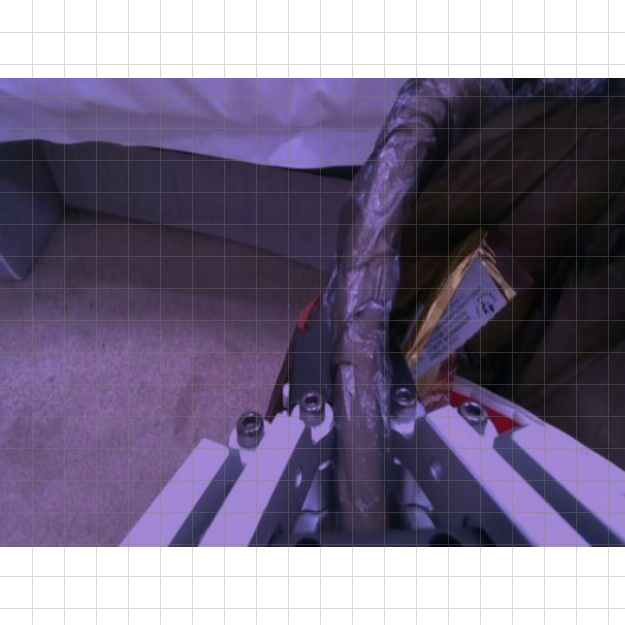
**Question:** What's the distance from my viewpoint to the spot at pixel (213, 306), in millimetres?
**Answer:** Approximately 532 millimeters

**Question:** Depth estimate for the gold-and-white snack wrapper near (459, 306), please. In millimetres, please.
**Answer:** Approximately 209 millimeters

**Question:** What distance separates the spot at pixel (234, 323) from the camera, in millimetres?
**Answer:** Approximately 523 millimeters

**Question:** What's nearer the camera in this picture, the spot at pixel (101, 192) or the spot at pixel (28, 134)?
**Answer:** The spot at pixel (28, 134)

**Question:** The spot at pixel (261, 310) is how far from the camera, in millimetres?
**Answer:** Approximately 546 millimeters

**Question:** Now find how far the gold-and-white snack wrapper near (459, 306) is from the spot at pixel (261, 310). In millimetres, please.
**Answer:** Approximately 384 millimeters

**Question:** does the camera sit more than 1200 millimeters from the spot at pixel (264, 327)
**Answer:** No

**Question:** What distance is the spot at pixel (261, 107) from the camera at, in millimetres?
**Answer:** Approximately 314 millimeters

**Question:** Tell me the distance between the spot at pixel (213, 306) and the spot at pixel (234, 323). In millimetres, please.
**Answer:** Approximately 44 millimeters

